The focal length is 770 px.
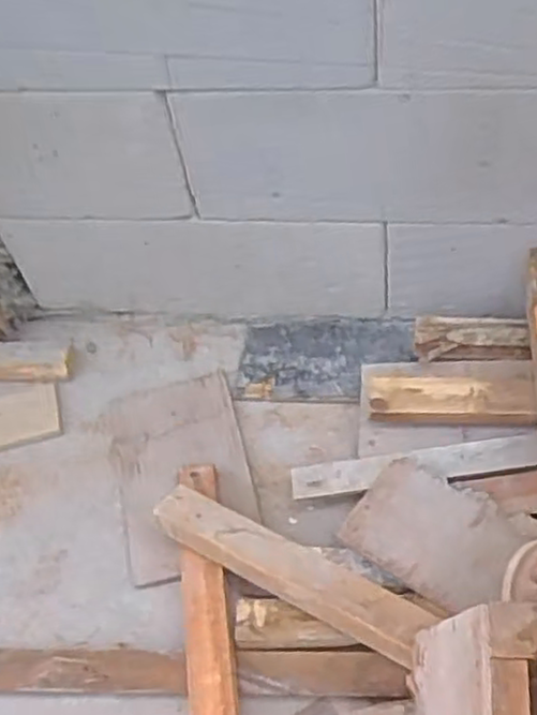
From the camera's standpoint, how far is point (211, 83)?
3.550ft

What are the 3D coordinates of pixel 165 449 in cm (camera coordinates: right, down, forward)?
(-16.1, 15.8, 125.5)

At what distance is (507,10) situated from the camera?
3.048 ft

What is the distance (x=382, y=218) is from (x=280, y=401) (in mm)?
331

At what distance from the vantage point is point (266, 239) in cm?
125.0

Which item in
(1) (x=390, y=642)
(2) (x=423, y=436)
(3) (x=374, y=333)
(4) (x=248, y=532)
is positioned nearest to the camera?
(1) (x=390, y=642)

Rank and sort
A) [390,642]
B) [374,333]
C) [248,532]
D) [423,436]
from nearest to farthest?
[390,642]
[248,532]
[423,436]
[374,333]

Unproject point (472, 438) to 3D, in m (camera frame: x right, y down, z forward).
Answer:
(0.320, 0.133, 1.182)

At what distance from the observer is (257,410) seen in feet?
4.238

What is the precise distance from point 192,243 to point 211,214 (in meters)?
0.070

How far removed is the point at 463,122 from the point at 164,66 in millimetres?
382

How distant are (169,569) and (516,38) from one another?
0.820 m

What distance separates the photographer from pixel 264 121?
1104mm

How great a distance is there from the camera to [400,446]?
46.88 inches

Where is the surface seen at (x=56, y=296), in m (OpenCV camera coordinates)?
(-0.365, -0.089, 1.448)

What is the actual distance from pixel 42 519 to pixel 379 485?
0.542m

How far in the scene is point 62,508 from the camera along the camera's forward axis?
4.059 feet

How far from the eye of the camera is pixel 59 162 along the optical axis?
4.010ft

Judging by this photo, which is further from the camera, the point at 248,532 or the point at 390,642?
the point at 248,532

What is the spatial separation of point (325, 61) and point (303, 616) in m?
0.693

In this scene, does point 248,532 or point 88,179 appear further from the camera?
point 88,179

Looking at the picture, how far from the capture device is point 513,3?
3.027 ft

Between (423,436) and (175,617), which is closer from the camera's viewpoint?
(175,617)
